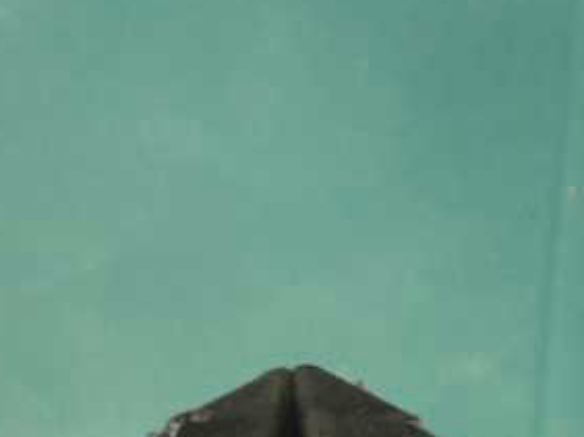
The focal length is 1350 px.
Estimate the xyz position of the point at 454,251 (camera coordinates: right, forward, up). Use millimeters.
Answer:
(46, 378, -9)

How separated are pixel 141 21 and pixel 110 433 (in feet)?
0.360

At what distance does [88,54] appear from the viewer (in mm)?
355

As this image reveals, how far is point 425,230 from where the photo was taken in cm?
37.6

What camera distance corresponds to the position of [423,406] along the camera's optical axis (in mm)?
378

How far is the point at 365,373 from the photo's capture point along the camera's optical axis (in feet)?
1.228

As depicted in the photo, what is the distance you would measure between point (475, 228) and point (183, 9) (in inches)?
3.95

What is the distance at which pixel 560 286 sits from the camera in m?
0.385

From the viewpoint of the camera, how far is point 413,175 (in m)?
0.375

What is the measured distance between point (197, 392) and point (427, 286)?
71 mm

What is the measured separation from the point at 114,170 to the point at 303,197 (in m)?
0.051

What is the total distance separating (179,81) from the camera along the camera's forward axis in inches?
14.20

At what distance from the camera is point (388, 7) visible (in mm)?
371

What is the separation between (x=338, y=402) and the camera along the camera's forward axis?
0.417ft

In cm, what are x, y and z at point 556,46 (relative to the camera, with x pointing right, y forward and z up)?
(7.4, 38.1, 4.8)

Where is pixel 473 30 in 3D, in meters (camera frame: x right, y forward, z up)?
(0.050, 0.376, 0.052)

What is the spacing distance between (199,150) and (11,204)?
0.052 m
